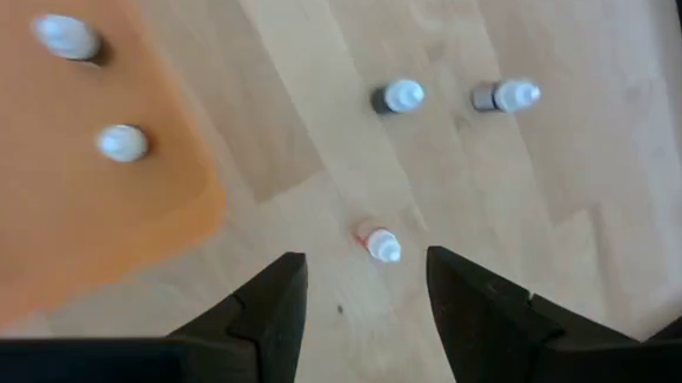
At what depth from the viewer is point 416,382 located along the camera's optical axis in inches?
11.30

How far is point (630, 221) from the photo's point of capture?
32.2 centimetres

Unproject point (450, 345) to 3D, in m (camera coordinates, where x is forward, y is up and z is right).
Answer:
(0.090, -0.037, 0.026)

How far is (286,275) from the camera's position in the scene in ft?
0.271

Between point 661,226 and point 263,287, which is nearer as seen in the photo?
point 263,287

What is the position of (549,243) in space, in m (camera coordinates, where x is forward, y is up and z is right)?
(0.301, -0.041, 0.164)

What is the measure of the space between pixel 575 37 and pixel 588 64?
23 millimetres

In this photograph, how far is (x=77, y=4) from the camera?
0.188 m

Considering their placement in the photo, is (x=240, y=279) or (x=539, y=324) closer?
(x=539, y=324)

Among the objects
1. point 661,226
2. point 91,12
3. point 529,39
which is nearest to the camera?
point 91,12

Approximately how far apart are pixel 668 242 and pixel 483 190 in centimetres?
20.3

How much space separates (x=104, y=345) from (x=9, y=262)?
227 mm

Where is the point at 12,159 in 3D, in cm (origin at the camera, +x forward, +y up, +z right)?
(19.0, 1.7, -17.0)

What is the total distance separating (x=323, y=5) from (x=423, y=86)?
0.263 ft

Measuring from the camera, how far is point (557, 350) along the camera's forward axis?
0.181 feet

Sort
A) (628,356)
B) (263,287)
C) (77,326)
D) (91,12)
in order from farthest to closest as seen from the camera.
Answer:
(77,326) → (91,12) → (263,287) → (628,356)

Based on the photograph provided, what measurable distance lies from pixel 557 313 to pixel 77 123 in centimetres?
22.7

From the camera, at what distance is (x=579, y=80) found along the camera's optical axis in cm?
28.3

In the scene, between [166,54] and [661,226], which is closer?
[166,54]

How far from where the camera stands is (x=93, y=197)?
0.668 ft

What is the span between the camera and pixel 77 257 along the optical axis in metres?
0.206

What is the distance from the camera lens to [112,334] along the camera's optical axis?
218 mm

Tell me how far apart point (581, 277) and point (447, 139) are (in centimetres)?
17.7
